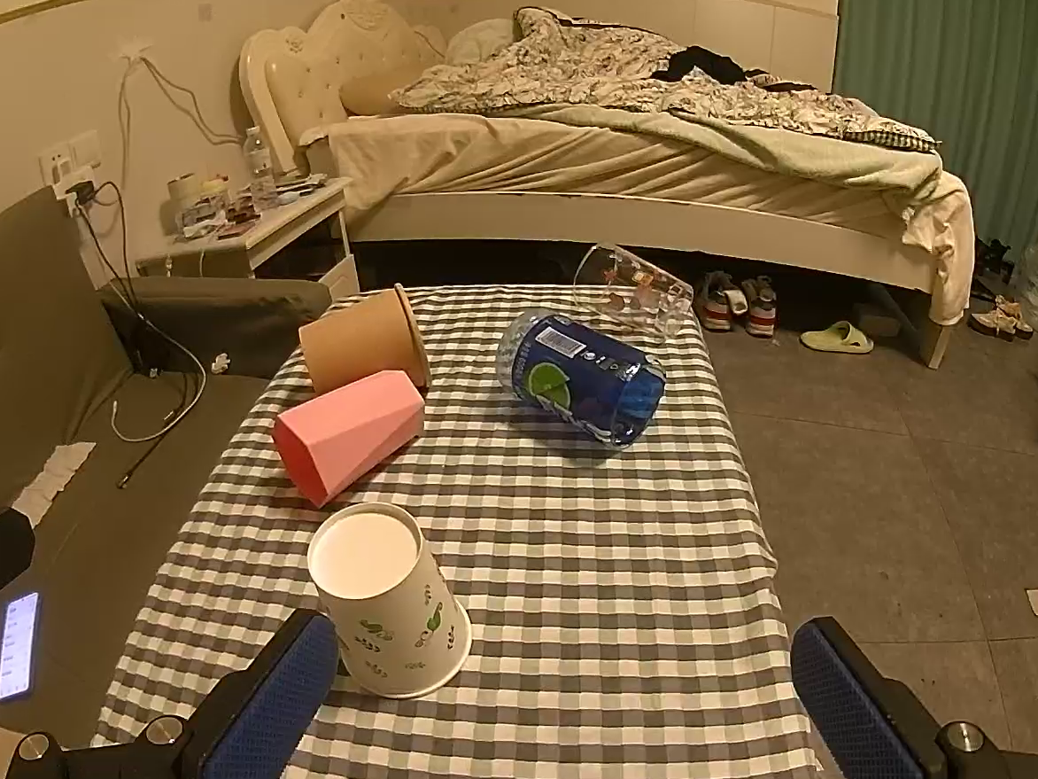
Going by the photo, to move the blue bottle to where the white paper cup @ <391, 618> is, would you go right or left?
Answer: left
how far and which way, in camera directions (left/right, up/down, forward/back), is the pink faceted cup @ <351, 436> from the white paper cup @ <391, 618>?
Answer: left: 6.2cm, then up: 8.1cm, then forward: 11.1cm
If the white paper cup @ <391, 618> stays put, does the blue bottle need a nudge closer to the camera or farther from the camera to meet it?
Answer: closer
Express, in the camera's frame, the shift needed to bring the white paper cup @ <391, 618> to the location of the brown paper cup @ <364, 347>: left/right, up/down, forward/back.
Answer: left: 7.4cm, then up: 14.8cm, then forward: 16.1cm
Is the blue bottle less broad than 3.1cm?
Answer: no
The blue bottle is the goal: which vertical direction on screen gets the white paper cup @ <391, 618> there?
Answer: up
